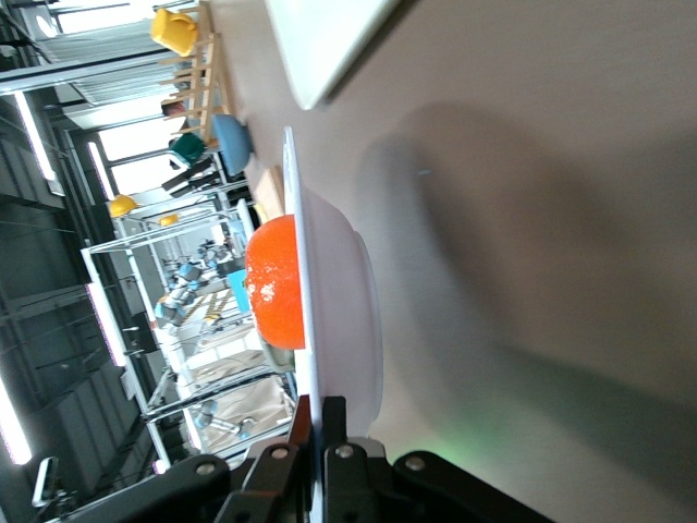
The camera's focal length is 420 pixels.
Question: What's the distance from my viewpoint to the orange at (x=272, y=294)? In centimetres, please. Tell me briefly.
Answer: Approximately 19.9 centimeters.

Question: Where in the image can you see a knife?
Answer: I can't answer that: there isn't a knife in the photo.

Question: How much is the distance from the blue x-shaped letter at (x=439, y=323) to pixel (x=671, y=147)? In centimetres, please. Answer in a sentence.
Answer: I can't see the blue x-shaped letter here.

